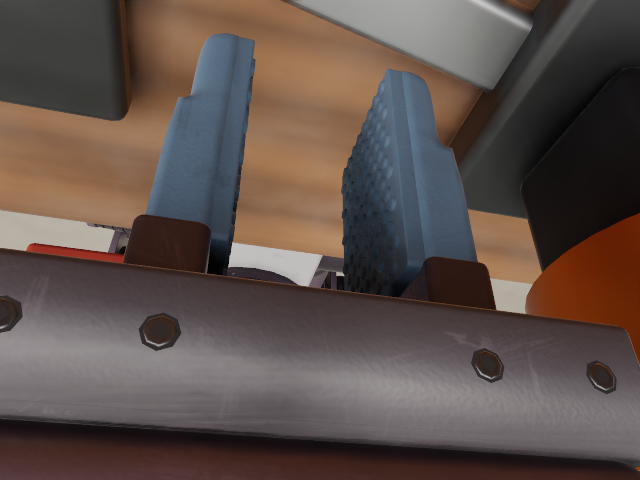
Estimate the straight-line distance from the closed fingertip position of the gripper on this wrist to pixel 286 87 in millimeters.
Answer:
96

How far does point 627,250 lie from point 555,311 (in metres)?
0.03

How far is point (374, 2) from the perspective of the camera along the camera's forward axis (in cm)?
17.4

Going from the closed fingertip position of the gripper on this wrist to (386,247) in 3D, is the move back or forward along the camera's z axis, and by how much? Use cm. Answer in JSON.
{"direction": "back", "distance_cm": 3.2}

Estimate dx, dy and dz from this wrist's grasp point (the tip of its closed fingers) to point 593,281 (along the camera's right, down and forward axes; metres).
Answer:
(0.080, 0.042, 0.016)

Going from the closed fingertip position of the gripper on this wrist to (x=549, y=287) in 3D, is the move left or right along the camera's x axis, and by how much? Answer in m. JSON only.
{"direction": "right", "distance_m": 0.075}

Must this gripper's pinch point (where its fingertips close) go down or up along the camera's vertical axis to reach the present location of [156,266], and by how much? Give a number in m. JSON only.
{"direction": "down", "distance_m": 0.034}

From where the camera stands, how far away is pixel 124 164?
257 millimetres

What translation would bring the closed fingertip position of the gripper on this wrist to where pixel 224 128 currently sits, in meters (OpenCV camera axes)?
(-0.013, 0.011, -0.036)

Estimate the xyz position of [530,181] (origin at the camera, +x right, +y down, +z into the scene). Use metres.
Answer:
(0.087, -0.024, 0.213)

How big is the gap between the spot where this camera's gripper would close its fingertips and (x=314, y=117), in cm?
10.6

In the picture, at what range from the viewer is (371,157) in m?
0.12

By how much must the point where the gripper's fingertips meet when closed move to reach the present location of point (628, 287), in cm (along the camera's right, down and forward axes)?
(8.4, 4.3, 0.7)

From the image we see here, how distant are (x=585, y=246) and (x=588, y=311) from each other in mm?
19

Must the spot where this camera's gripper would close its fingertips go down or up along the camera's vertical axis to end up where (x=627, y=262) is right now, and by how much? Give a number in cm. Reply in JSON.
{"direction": "down", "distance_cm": 3.6}

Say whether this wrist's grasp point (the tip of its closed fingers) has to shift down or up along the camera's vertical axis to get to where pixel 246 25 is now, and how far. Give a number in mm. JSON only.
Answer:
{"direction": "up", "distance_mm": 50}

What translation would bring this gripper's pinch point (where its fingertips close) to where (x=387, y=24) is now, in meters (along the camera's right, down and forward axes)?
(0.027, -0.045, 0.053)

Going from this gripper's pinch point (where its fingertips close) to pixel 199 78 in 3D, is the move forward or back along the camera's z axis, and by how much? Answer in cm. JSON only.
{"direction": "back", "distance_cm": 2.9}

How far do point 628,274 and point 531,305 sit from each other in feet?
0.14

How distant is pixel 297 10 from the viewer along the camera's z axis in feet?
0.62
